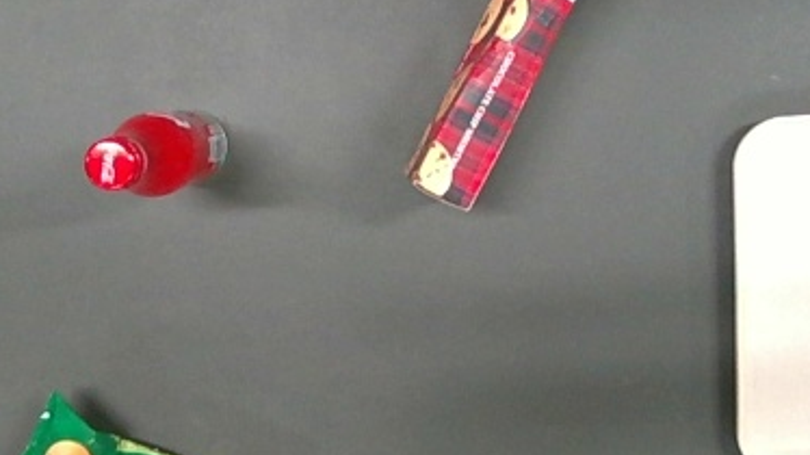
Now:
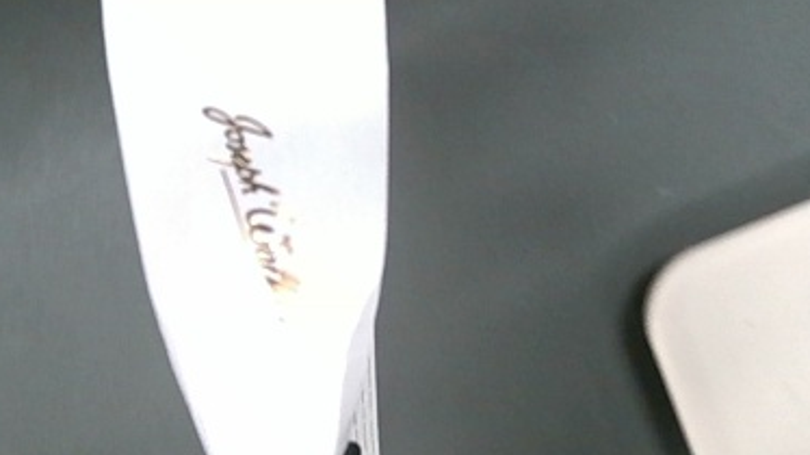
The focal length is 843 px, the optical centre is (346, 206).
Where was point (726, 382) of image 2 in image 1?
[773, 204]
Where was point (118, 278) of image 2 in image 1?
[434, 10]
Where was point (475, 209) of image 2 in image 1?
[660, 46]
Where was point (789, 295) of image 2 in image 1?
out of view
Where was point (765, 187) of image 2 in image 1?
out of view
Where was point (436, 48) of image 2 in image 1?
out of view
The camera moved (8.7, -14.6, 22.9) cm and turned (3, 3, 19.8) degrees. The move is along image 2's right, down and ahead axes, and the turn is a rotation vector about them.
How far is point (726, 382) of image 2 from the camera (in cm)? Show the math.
Match in image 1: (773, 204)
Lens distortion: small
Corrected for the turn = (773, 204) rotated by (-3, -3, -19.8) degrees = (701, 114)
Disparity in y = 114 − 382 = -268 px
Pixels from centre = 114 − 206 = -92 px
Depth = (focal length × move down − pixels from centre × move ahead) / disparity = (843 × (-14.6) − (-92) × 22.9) / (-268) = (-12307.8 − (-2106.8)) / (-268) = -10201 / (-268) = 38.1 cm
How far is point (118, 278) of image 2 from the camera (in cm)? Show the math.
Match in image 1: (434, 10)
Lens distortion: small
Corrected for the turn = (434, 10) rotated by (-3, -3, -19.8) degrees = (327, 45)
Disparity in y = 45 − 278 = -233 px
Pixels from centre = 45 − 206 = -161 px
Depth = (focal length × move down − pixels from centre × move ahead) / disparity = (843 × (-14.6) − (-161) × 22.9) / (-233) = (-12307.8 − (-3686.9)) / (-233) = -8620.9 / (-233) = 37.0 cm
